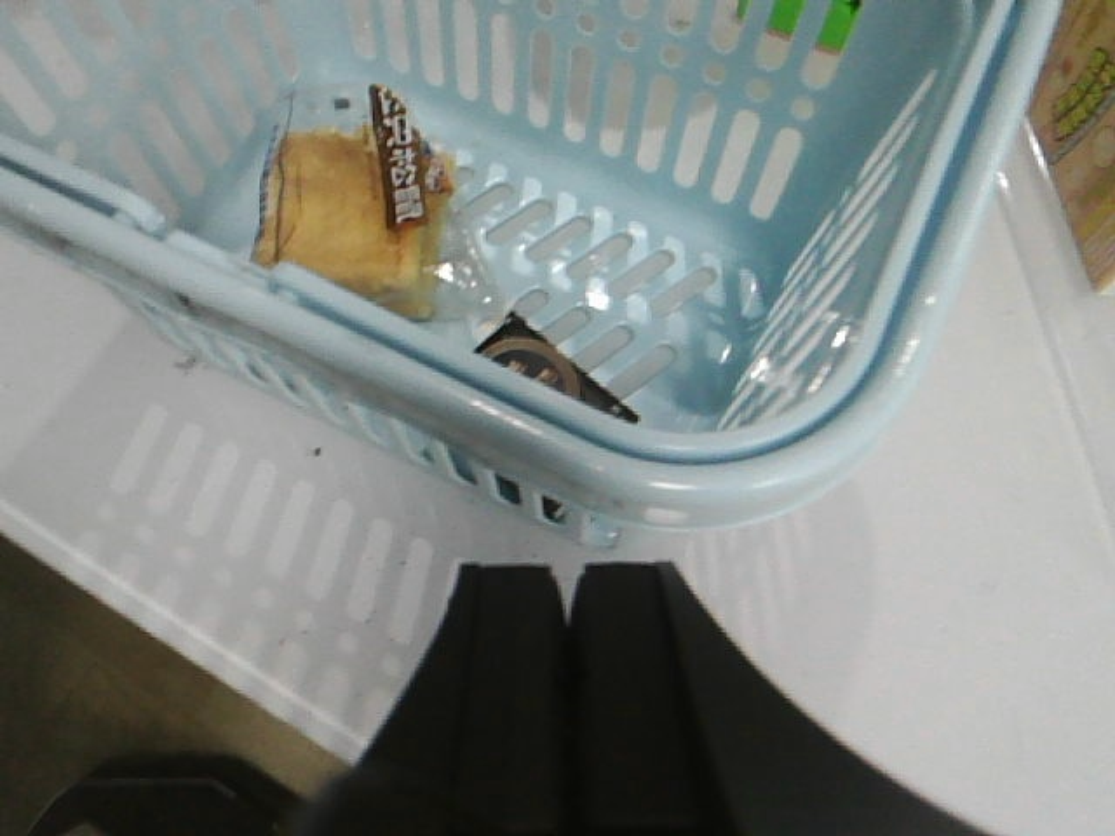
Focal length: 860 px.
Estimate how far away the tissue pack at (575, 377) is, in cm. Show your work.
True span ≈ 6.7 cm
Edges: (495, 331), (631, 409)
Span in pixels = √((631 - 495)² + (409 - 331)²) = 157 px
Distance = focal length · true span / span in pixels = 860 · 6.7 / 157 = 36.7 cm
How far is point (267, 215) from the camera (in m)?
0.367
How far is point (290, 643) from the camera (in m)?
0.341
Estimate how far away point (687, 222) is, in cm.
41.6
